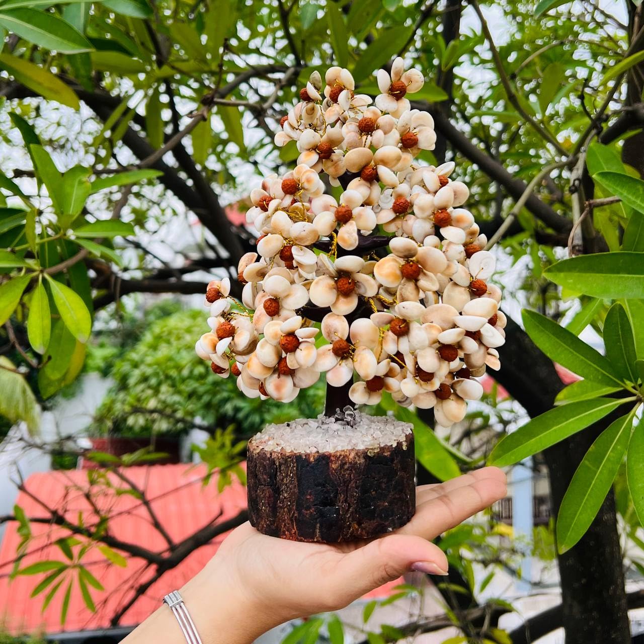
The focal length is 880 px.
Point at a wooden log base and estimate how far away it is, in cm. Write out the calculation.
Pixel: (331, 491)
Endpoints: (248, 494), (414, 487)
Size in pixels = √((414 − 248)² + (494 − 487)²) = 166 px
Actual size ≈ 10.0 cm
Distance = focal length × actual size ÷ size in pixels = 880 × 10.0 ÷ 166 = 53.0 cm
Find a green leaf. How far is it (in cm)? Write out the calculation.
Pixel: (591, 482)
Endpoints: (558, 549), (636, 407)
Size in pixels = √((636 − 558)² + (549 − 407)²) = 162 px
Actual size ≈ 9.5 cm
Distance = focal length × actual size ÷ size in pixels = 880 × 9.5 ÷ 162 = 51.6 cm
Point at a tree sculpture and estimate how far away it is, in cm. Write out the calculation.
Pixel: (354, 309)
Endpoints: (331, 541), (382, 69)
Size in pixels = √((382 − 331)² + (541 − 69)²) = 475 px
Actual size ≈ 28.3 cm
Distance = focal length × actual size ÷ size in pixels = 880 × 28.3 ÷ 475 = 52.4 cm
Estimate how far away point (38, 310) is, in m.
0.56
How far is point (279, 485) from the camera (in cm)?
53.5
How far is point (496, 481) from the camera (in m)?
0.57
